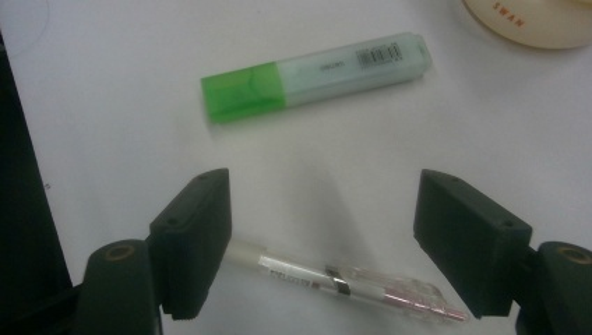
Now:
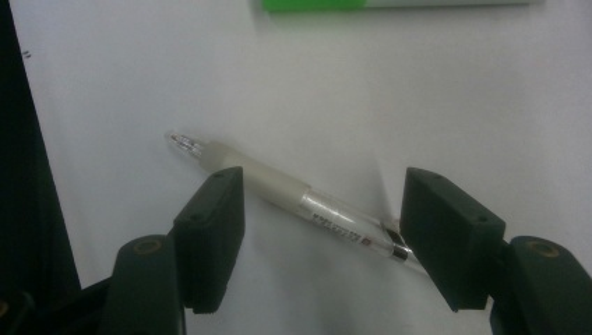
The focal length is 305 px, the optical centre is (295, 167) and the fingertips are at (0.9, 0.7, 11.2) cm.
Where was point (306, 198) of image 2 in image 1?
[263, 257]
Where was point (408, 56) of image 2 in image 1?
[328, 133]
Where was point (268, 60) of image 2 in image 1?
[224, 158]
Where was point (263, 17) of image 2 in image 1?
[215, 128]
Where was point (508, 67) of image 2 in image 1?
[407, 126]
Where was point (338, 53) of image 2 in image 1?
[275, 142]
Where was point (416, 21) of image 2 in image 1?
[330, 107]
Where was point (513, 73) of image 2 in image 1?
[412, 129]
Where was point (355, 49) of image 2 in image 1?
[288, 137]
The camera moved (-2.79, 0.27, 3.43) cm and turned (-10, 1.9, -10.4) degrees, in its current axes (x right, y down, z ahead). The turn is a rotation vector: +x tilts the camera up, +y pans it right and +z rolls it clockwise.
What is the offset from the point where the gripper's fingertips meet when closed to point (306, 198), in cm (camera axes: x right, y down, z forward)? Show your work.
In image 1: (263, 257)
Lens distortion: small
With the camera's turn undone = (263, 257) rotated by (10, -1.9, 10.4) degrees = (243, 194)
Parallax in x = 243 - 306 = -63 px
Pixels from centre = 243 - 295 = -52 px
Depth = (focal length × move right - pixels from centre × move ahead) / parallax = (305 × (-2.79) - (-52) × 3.43) / (-63) = (-850.95 - (-178.36)) / (-63) = -672.59 / (-63) = 10.7 cm
Right of the camera = (x - centre x) × depth / focal length = (306 - 295) × 10.7 / 305 = 0.4 cm
Down from the camera = (y - centre y) × depth / focal length = (198 - 167) × 10.7 / 305 = 1.1 cm
Offset = (right, down, depth) - fingertips = (0.4, 1.1, 10.7) - (0.9, 0.7, 11.2) = (-0.5, 0.4, -0.5) cm
Between the fingers? yes
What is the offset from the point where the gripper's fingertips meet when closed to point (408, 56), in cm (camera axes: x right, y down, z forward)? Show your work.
In image 1: (328, 133)
Lens distortion: small
With the camera's turn undone = (328, 133) rotated by (10, -1.9, 10.4) degrees = (329, 84)
Parallax in x = 329 - 408 = -79 px
Pixels from centre = 329 - 295 = 34 px
Depth = (focal length × move right - pixels from centre × move ahead) / parallax = (305 × (-2.79) - 34 × 3.43) / (-79) = (-850.95 - 116.62) / (-79) = -967.57 / (-79) = 12.2 cm
Right of the camera = (x - centre x) × depth / focal length = (408 - 295) × 12.2 / 305 = 4.5 cm
Down from the camera = (y - centre y) × depth / focal length = (56 - 167) × 12.2 / 305 = -4.4 cm
Offset = (right, down, depth) - fingertips = (4.5, -4.4, 12.2) - (0.9, 0.7, 11.2) = (3.6, -5.1, 1.0) cm
Between the fingers? no
